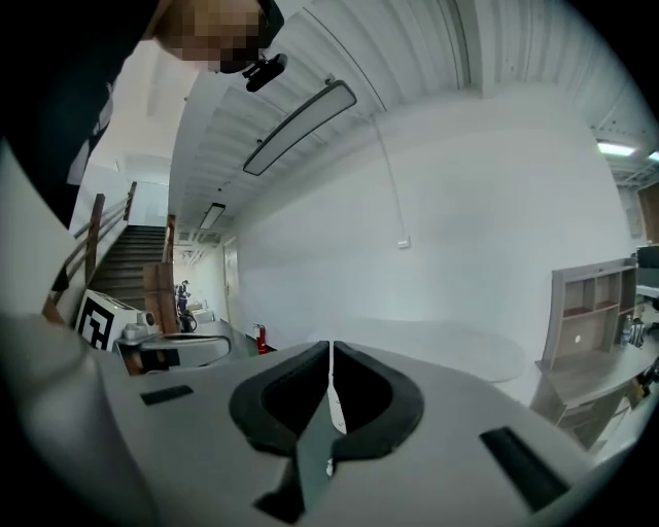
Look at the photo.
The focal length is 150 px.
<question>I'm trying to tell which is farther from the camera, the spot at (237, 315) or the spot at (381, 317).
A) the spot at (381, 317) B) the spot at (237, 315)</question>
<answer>B</answer>
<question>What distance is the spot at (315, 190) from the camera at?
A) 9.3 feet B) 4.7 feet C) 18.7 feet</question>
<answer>B</answer>
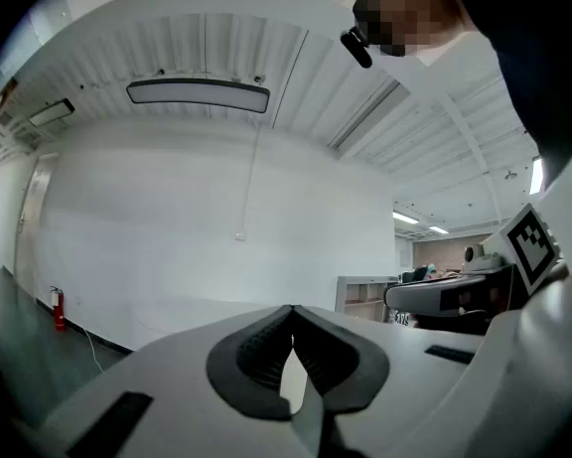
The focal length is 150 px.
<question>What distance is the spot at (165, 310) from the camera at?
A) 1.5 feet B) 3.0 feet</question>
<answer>B</answer>
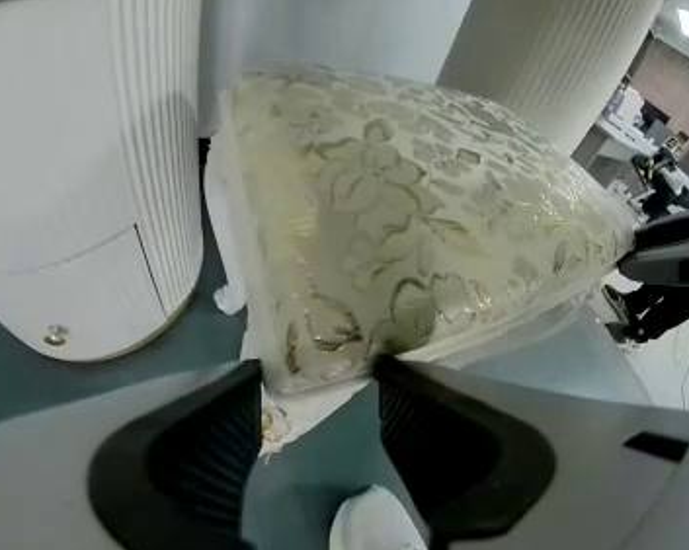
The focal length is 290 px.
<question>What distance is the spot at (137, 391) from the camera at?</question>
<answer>0.2 feet.</answer>
